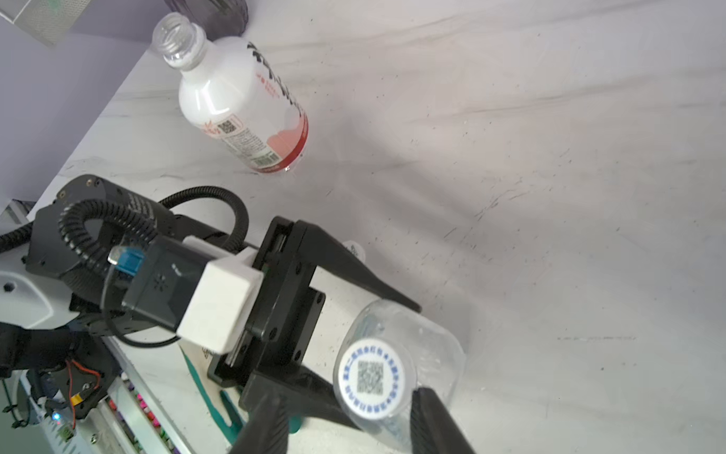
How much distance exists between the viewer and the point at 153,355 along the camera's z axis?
1.395 feet

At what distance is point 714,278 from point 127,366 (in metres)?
0.597

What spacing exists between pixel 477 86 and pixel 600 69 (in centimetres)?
11.6

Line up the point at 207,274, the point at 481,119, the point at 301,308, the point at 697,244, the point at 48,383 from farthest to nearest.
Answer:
1. the point at 48,383
2. the point at 481,119
3. the point at 697,244
4. the point at 301,308
5. the point at 207,274

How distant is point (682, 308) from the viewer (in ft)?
0.969

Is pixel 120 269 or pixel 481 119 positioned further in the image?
pixel 481 119

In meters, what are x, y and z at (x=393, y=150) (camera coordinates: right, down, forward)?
(0.034, -0.082, 0.403)

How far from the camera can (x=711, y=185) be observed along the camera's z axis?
31.0cm

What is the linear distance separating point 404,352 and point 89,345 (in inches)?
18.84

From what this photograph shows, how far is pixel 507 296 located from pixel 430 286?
0.069 m

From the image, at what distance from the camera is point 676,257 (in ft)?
0.999

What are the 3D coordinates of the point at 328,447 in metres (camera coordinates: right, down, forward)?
(-0.033, 0.192, 0.342)

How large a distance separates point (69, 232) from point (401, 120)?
0.331 m

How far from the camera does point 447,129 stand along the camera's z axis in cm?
39.1

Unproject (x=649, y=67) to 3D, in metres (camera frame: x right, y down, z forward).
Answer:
(0.275, -0.144, 0.347)

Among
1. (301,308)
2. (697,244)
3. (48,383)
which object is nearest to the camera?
(301,308)

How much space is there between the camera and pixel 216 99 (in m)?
0.242

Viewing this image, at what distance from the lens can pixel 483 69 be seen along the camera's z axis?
0.397m

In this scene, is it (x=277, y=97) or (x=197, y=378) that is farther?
(x=197, y=378)

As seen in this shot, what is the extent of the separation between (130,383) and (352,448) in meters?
0.292

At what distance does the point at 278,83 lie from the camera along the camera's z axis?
0.275 meters

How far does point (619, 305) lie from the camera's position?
0.307m
